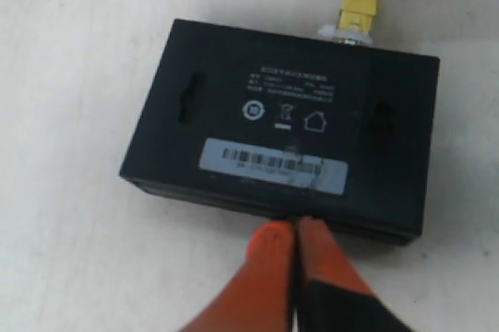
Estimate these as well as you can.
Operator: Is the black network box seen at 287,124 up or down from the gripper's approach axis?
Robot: up
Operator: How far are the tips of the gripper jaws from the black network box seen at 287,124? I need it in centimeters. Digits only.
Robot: 3.3
